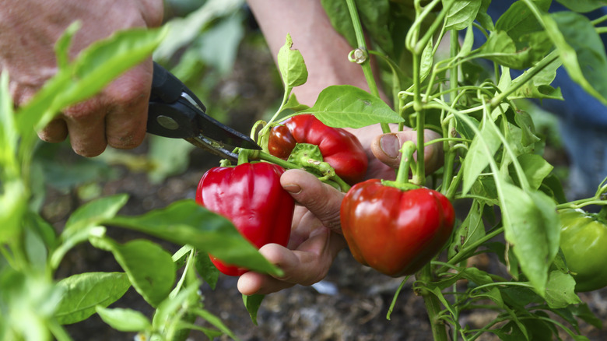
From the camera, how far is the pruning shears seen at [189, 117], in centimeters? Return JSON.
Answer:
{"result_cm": 62.3}
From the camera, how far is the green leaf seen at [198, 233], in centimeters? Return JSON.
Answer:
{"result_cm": 35.9}
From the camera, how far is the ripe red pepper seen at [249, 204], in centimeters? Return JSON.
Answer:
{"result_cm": 58.5}
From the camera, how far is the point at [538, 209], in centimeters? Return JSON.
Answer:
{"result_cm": 43.2}
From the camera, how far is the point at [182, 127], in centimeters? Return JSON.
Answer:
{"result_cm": 62.9}
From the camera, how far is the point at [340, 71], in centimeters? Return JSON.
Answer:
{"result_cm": 81.9}
